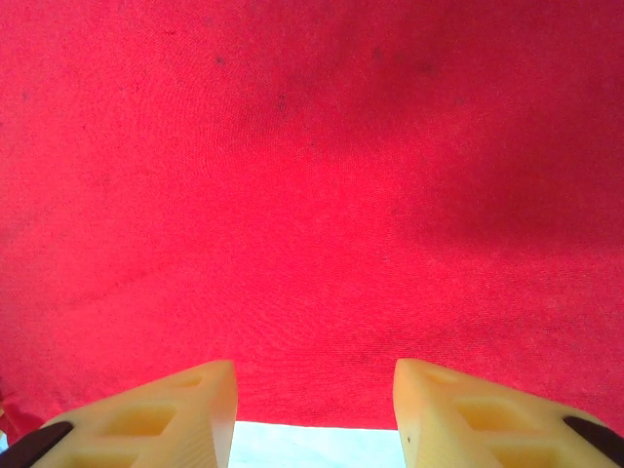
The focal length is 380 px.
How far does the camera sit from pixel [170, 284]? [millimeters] About 185 mm.
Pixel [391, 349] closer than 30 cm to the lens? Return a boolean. True
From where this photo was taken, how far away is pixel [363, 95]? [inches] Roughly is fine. About 4 in.
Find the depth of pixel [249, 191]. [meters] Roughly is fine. About 0.14 m.
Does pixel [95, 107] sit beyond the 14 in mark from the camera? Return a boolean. False
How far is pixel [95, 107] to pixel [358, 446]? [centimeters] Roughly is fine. About 19 cm.
